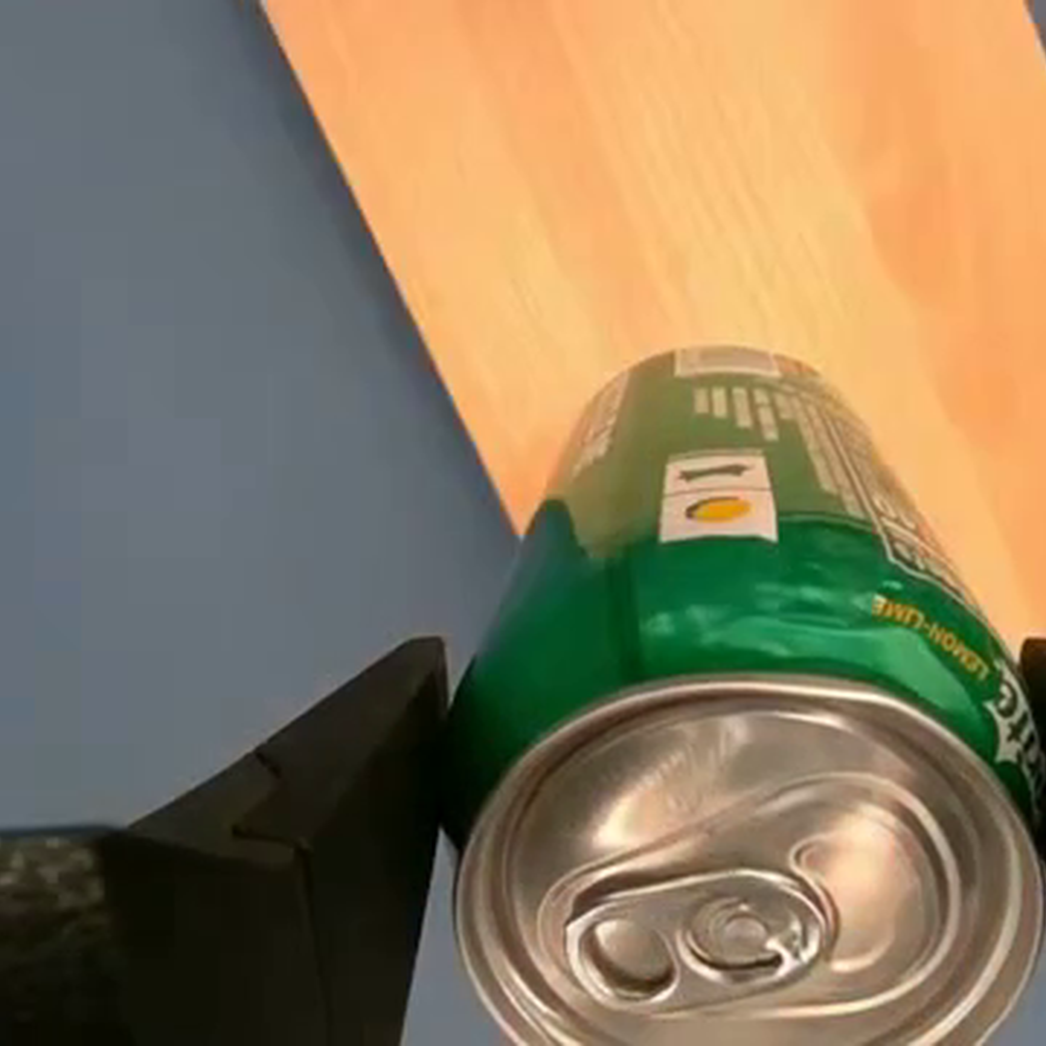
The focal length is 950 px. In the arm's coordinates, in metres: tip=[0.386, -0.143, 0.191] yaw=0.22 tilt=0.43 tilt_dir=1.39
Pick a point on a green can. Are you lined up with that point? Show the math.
Green can: at (742, 742)
Where the gripper would land: (743, 688)
Error right in the picture ≈ -0.008 m
Error up in the picture ≈ 0.000 m
Picture right, in the arm's axes = (cos(yaw), sin(yaw)) = (cos(0.22), sin(0.22)) = (0.976, 0.218)
Picture up, in the arm's axes = (-sin(yaw), cos(yaw)) = (-0.218, 0.976)
Move = error right * picture right + error up * picture up = -0.008 * (0.976, 0.218) + 0.000 * (-0.218, 0.976) = (-0.008, -0.002) m
Target = tip + move = (0.386, -0.143) + (-0.008, -0.002) = (0.378, -0.145) m
Distance to move = sqrt((-0.008)^2 + (-0.002)^2) = 0.008 m
Lined up (within 0.02 m)? 0.008 < 0.02, so yes
